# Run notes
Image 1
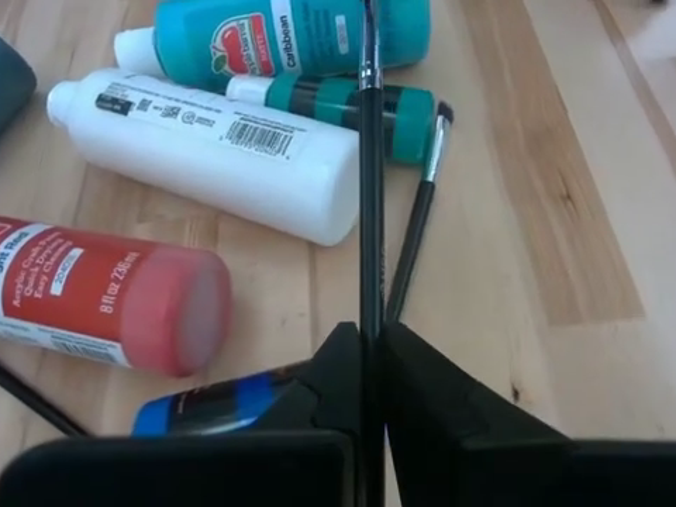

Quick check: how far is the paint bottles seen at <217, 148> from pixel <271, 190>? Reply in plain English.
The distance of the paint bottles seen at <217, 148> from pixel <271, 190> is about 2.9 cm.
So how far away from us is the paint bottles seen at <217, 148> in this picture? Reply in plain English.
The paint bottles seen at <217, 148> sit 18.3 cm from the camera.
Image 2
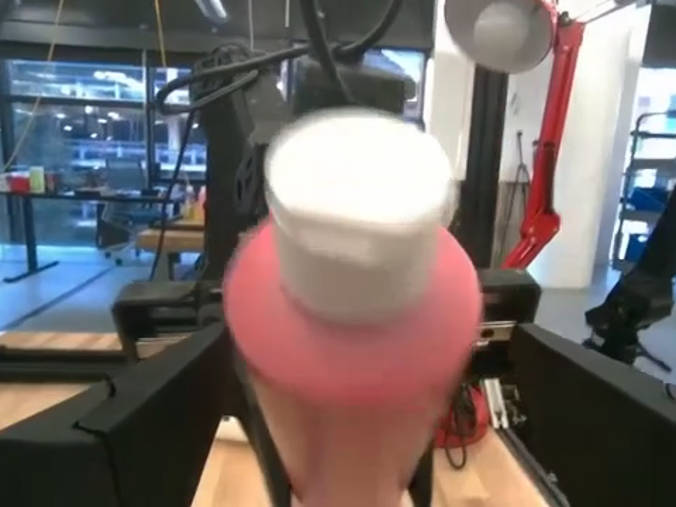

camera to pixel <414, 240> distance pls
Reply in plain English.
Measured from the camera, pixel <414, 240> is 6.3 cm away.
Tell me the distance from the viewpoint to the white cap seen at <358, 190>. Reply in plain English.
From where the picture was taken, the white cap seen at <358, 190> is about 6.4 cm away.
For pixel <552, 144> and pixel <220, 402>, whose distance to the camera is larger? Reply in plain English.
Of pixel <552, 144> and pixel <220, 402>, the more remote from the camera is pixel <552, 144>.
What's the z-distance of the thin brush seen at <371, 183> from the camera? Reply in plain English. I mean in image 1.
Judging by eye, the thin brush seen at <371, 183> is 10.6 cm from the camera.
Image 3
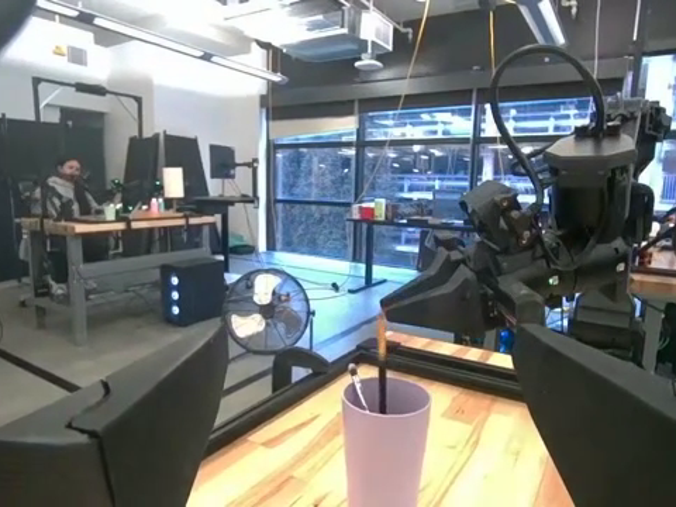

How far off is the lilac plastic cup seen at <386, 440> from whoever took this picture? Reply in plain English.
The photo places the lilac plastic cup seen at <386, 440> at a depth of 35.9 cm.
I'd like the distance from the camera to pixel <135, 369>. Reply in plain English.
The depth of pixel <135, 369> is 7.6 cm.
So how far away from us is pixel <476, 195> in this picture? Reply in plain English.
From the viewpoint of this photo, pixel <476, 195> is 37.7 cm away.
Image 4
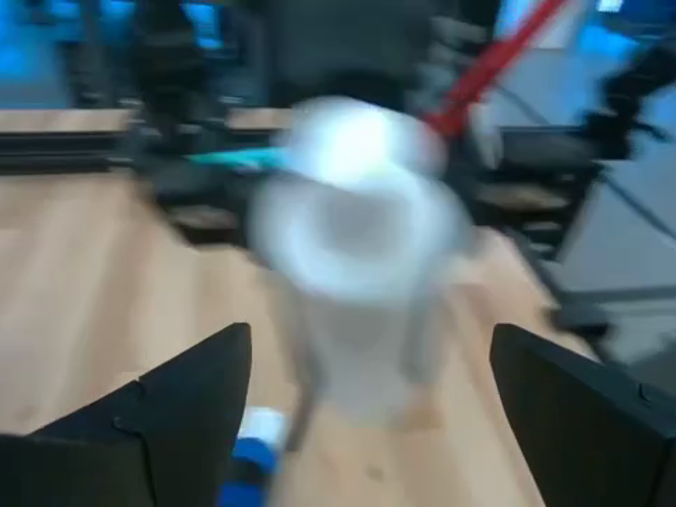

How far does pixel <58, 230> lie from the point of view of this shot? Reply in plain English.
Judging by eye, pixel <58, 230> is 45.2 cm from the camera.
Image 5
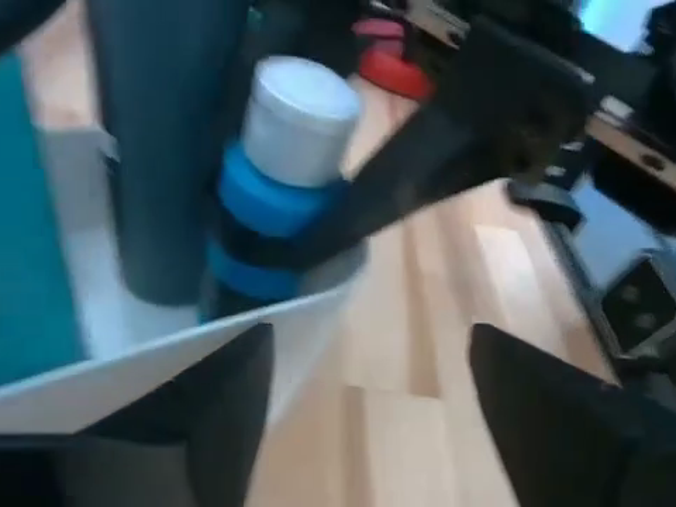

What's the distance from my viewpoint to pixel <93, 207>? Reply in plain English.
Relative to the camera, pixel <93, 207> sits at a depth of 21.6 cm.
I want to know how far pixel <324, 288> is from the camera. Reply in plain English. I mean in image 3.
The depth of pixel <324, 288> is 473.2 cm.
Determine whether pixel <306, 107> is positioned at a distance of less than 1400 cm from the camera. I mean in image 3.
yes
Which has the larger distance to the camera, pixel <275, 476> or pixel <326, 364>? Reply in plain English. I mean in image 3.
Of pixel <275, 476> and pixel <326, 364>, the more remote from the camera is pixel <326, 364>.
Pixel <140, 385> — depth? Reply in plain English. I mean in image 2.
Along the camera's viewing axis, pixel <140, 385> is 7.1 cm out.
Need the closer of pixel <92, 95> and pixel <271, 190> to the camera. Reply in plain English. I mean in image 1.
In the depth comparison of pixel <92, 95> and pixel <271, 190>, the closer one is pixel <271, 190>.
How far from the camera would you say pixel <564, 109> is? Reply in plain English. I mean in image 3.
Pixel <564, 109> has a depth from the camera of 434.5 cm.
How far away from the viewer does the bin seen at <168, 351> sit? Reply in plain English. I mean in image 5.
Relative to the camera, the bin seen at <168, 351> sits at a depth of 9.8 cm.
